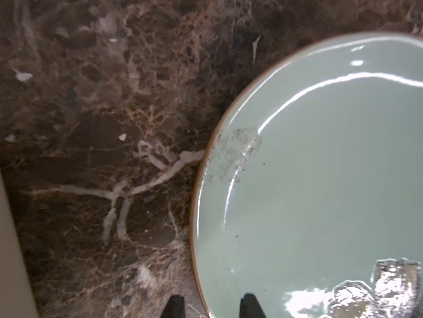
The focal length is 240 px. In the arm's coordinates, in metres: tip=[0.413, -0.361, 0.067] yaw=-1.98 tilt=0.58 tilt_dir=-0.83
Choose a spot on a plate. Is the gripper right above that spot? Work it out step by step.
Plate: pixel (355, 187)
Where the gripper would land: (191, 274)
Error right in the image: about 0.097 m
Error up in the image: about 0.044 m
Image right, in the arm's axes = (cos(yaw), sin(yaw)) = (cos(-1.98), sin(-1.98)) = (-0.398, -0.917)
Image up, in the arm's axes = (-sin(yaw), cos(yaw)) = (0.917, -0.398)
Move = error right * image right + error up * image up = 0.097 * (-0.398, -0.917) + 0.044 * (0.917, -0.398) = (0.002, -0.106) m
Goal = tip + move = (0.413, -0.361) + (0.002, -0.106) = (0.415, -0.467) m
Length of the move = sqrt(0.002^2 + (-0.106)^2) = 0.106 m
Lined up (within 0.02 m)? 0.106 >= 0.02, so no
